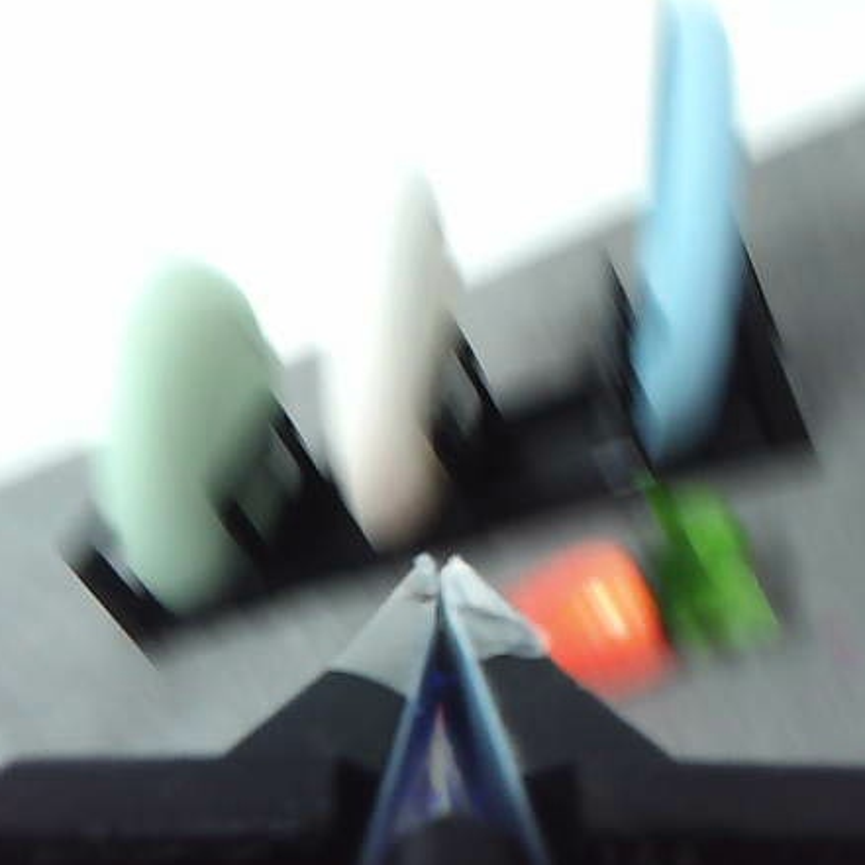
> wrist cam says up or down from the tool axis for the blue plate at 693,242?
up
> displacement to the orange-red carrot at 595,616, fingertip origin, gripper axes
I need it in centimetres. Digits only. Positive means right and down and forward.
[5.9, 12.0, 17.0]
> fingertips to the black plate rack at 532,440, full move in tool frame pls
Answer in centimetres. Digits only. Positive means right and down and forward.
[5.6, 13.5, 37.8]
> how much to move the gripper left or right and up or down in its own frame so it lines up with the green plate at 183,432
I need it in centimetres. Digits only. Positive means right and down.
[-12.6, 9.3]
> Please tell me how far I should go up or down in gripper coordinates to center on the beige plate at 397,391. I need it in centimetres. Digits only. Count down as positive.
5.9
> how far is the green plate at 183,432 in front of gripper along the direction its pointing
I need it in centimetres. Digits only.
28.9
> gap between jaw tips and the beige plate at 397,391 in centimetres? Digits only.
26.3
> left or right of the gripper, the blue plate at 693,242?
right
